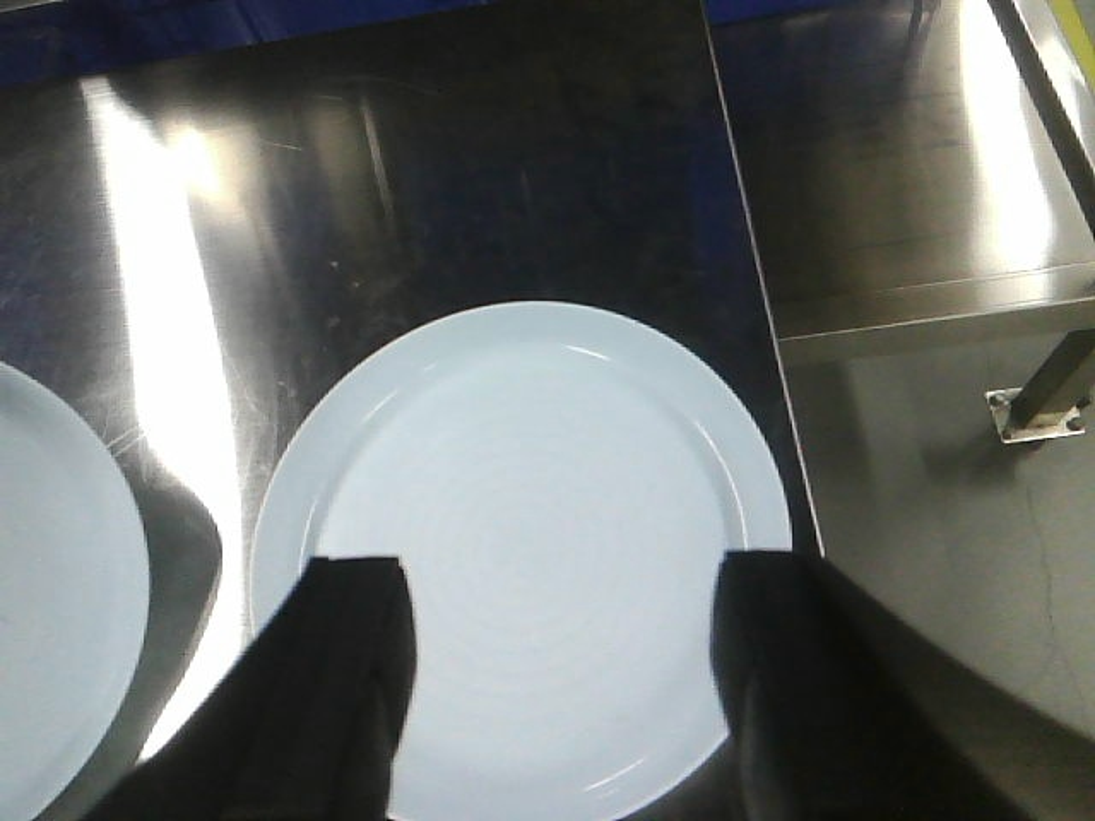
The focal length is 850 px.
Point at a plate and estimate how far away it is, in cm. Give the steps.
Location: (556, 471)
Opposite edges: (383, 348), (684, 776)
Size in the image = sqrt((684 - 383)^2 + (776 - 348)^2) = 523 px
Actual size ≈ 18.4 cm
Distance from the camera = focal length * actual size / size in the image = 850 * 18.4 / 523 = 29.9 cm
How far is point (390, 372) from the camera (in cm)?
33.1
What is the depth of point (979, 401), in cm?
114.4
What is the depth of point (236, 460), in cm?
34.2
